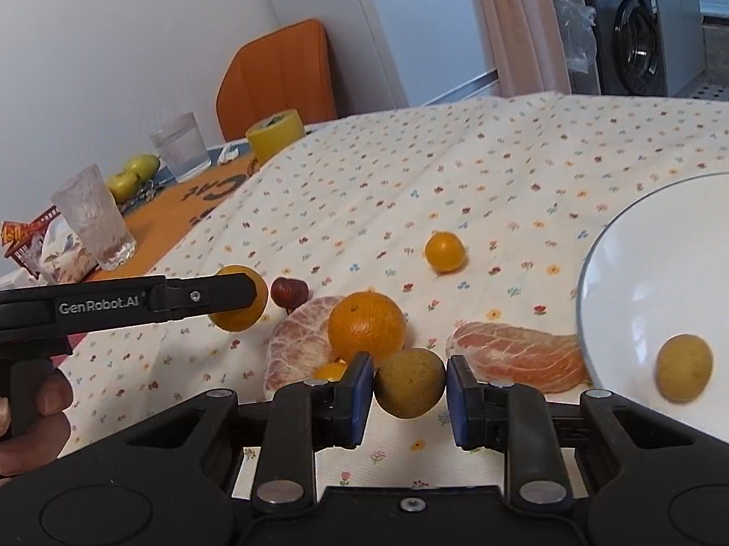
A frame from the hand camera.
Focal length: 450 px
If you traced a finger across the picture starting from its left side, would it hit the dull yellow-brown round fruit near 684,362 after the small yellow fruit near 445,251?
Yes.
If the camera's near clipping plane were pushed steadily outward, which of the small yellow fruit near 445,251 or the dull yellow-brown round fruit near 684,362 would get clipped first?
The dull yellow-brown round fruit.
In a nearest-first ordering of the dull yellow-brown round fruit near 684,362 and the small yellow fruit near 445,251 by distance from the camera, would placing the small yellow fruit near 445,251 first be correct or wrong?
Wrong.
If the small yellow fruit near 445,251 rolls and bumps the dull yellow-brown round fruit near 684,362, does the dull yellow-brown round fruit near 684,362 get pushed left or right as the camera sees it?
Right.
